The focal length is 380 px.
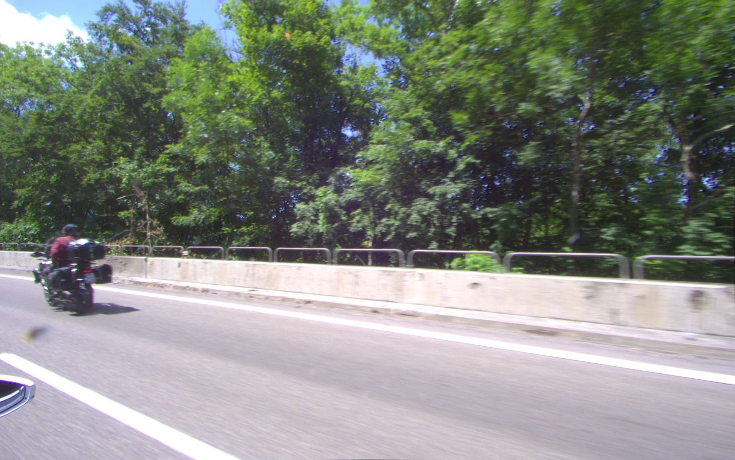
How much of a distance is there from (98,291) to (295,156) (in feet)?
42.8

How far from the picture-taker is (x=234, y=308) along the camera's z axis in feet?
27.1

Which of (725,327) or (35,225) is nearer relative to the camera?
(725,327)

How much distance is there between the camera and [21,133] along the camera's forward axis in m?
22.1

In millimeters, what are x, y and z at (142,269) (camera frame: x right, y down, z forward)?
(-8115, 1121, 13524)

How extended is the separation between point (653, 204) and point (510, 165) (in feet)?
18.0

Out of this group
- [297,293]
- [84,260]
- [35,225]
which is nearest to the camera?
[84,260]

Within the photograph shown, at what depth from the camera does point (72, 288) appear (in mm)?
7105

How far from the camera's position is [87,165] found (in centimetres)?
2557

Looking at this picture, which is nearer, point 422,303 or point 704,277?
point 422,303

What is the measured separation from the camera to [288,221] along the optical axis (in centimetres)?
2030

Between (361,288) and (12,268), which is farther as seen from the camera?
(12,268)

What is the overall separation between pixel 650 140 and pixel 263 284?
1255 centimetres

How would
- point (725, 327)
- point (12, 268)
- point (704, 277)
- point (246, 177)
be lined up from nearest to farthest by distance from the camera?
1. point (725, 327)
2. point (704, 277)
3. point (246, 177)
4. point (12, 268)

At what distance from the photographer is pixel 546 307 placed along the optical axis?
6561 mm

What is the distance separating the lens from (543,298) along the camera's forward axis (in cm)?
657

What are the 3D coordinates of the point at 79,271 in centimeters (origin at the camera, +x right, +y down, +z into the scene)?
(-545, 62, 710)

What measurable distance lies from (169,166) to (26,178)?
501 inches

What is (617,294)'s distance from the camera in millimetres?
6004

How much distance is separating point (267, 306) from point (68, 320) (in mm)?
3632

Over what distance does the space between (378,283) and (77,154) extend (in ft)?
76.9

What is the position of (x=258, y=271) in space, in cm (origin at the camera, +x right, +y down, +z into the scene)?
(-303, 93, 1046)

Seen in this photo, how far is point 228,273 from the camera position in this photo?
11.1 m
